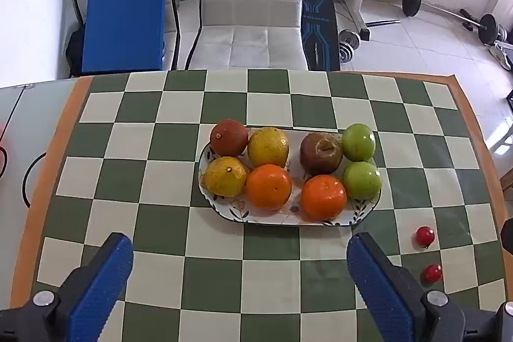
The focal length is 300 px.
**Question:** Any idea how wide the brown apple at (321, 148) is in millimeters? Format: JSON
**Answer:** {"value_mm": 62}

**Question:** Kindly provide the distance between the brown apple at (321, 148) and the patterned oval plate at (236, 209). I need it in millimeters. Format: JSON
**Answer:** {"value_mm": 147}

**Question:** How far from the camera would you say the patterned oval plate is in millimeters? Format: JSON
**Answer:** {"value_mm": 422}

